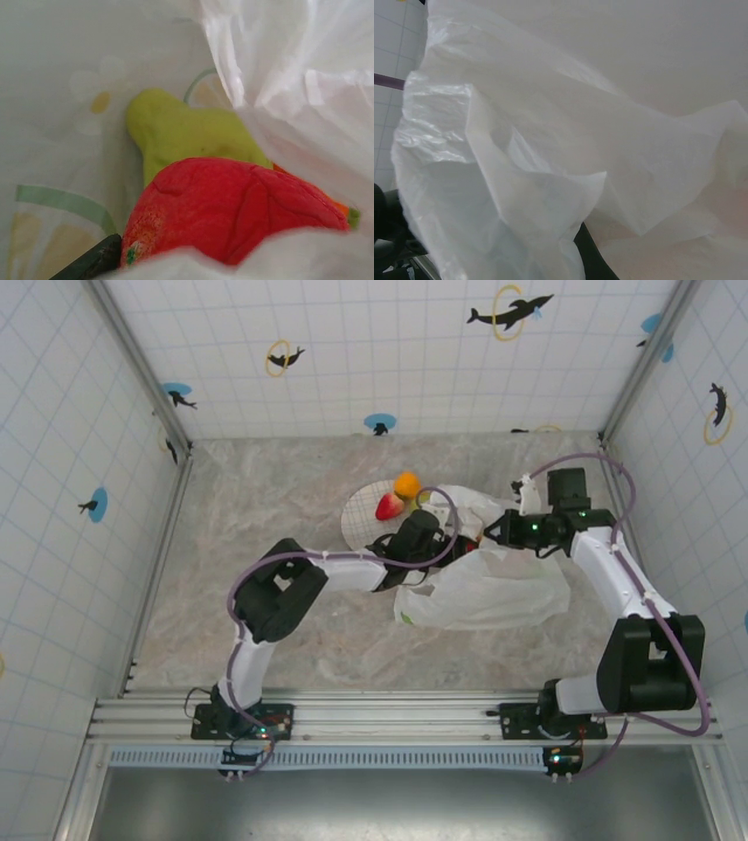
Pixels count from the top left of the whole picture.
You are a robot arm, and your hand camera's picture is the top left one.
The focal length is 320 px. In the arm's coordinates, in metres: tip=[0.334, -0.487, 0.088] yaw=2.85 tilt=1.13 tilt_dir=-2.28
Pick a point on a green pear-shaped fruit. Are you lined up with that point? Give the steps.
Green pear-shaped fruit: pixel (185, 135)
Going straight down, the gripper lands at: (234, 251)
Error right in the picture ≈ 0.002 m
Error up in the picture ≈ 0.055 m
Picture right, in the arm's axes = (cos(yaw), sin(yaw)) = (cos(2.85), sin(2.85)) = (-0.958, 0.287)
Picture up, in the arm's axes = (-sin(yaw), cos(yaw)) = (-0.287, -0.958)
Move = error right × picture right + error up × picture up = 0.002 × (-0.958, 0.287) + 0.055 × (-0.287, -0.958) = (-0.018, -0.052) m
New position = tip + move = (0.334, -0.487) + (-0.018, -0.052) = (0.316, -0.539) m
Distance to move = √((-0.018)² + (-0.052)²) = 0.055 m
Lined up (within 0.02 m)? 0.055 ≥ 0.02, so no
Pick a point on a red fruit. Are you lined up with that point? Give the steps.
Red fruit: pixel (230, 209)
Going straight down, the gripper lands at: (234, 251)
Error right in the picture ≈ -0.013 m
Error up in the picture ≈ 0.006 m
Picture right, in the arm's axes = (cos(yaw), sin(yaw)) = (cos(2.85), sin(2.85)) = (-0.958, 0.287)
Picture up, in the arm's axes = (-sin(yaw), cos(yaw)) = (-0.287, -0.958)
Move = error right × picture right + error up × picture up = -0.013 × (-0.958, 0.287) + 0.006 × (-0.287, -0.958) = (0.011, -0.009) m
New position = tip + move = (0.334, -0.487) + (0.011, -0.009) = (0.345, -0.496) m
Distance to move = √(0.011² + (-0.009)²) = 0.014 m
Lined up (within 0.02 m)? 0.014 < 0.02, so yes
